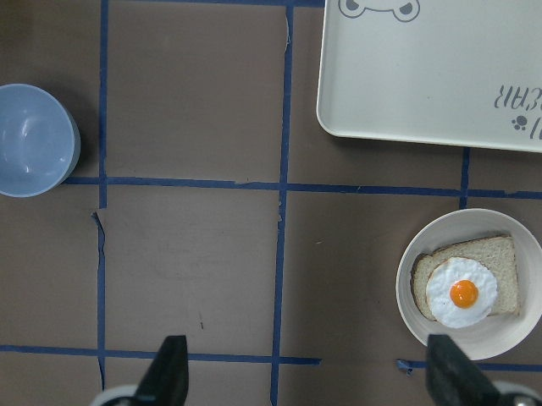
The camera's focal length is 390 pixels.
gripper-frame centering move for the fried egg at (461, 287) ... right by 22.4cm; down by 8.5cm
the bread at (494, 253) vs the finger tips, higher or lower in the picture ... higher
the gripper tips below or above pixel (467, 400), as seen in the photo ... above
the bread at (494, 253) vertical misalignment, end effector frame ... down by 4.5cm
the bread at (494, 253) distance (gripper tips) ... 44.1cm
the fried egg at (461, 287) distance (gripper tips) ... 40.9cm
